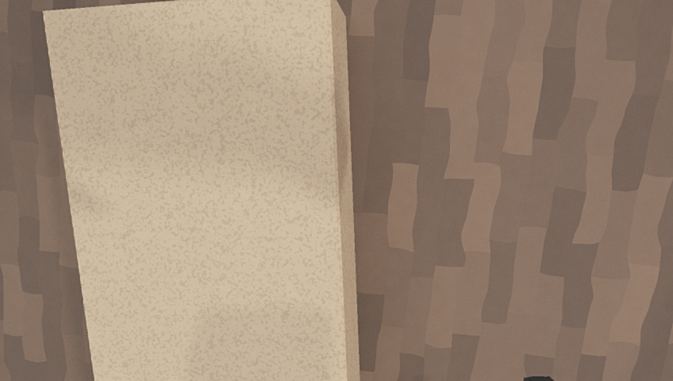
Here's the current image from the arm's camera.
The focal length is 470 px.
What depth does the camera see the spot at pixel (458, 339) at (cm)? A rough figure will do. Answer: 19
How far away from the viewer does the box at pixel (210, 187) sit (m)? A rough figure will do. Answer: 0.15
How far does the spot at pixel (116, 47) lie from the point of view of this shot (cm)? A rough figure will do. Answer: 14
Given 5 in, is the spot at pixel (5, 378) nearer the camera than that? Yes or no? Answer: no
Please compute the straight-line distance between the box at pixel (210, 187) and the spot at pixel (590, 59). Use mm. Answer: 137
